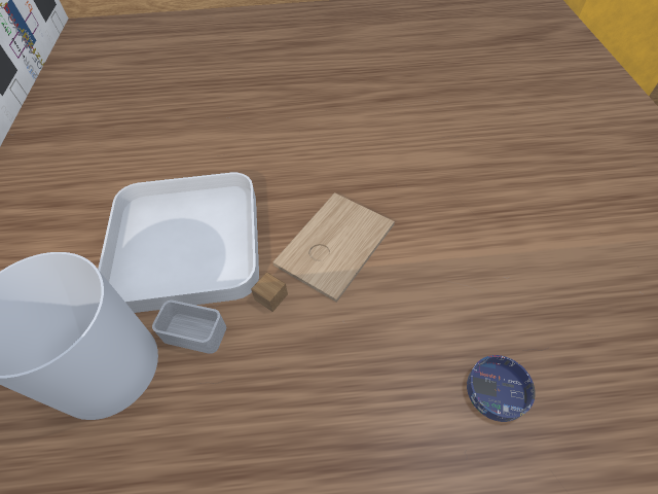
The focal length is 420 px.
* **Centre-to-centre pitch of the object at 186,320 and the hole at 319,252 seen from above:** 0.195 m
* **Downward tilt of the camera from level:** 54°
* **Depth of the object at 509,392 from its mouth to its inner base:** 0.017 m
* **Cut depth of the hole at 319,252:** 0.004 m
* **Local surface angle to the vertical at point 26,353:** 1°
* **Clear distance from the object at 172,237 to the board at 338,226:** 0.020 m
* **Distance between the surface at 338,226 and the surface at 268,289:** 0.150 m
